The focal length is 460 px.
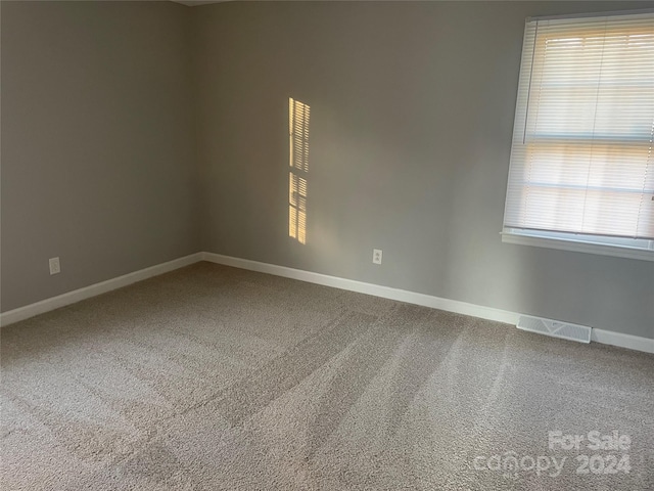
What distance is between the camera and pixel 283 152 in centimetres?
392

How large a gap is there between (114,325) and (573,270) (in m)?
3.05

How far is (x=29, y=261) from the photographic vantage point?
3131 mm

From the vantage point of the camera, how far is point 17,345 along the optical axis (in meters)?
2.79

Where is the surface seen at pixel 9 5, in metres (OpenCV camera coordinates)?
(-1.91, -1.44, 2.79)

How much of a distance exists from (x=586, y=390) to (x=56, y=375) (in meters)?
2.82

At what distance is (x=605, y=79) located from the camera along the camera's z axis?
8.86 feet

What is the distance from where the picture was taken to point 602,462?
75.6 inches

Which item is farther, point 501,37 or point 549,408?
point 501,37

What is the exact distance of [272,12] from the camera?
369 cm

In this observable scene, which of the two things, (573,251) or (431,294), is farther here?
(431,294)

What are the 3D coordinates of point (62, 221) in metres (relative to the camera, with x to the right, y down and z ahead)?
(-1.88, -0.17, 3.30)

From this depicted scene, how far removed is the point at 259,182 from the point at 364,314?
156cm

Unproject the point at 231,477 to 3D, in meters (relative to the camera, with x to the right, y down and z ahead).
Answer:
(-0.37, 0.90, 1.79)

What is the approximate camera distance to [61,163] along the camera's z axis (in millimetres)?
3230

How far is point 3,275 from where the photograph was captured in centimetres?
300

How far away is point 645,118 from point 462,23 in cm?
125

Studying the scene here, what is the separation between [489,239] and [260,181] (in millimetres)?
2003

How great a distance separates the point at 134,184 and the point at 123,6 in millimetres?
1333

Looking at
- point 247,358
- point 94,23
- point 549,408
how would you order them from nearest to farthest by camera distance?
1. point 549,408
2. point 247,358
3. point 94,23

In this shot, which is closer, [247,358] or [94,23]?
[247,358]

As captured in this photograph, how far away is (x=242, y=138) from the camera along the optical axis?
4.10 m

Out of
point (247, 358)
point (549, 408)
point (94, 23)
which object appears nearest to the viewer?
point (549, 408)
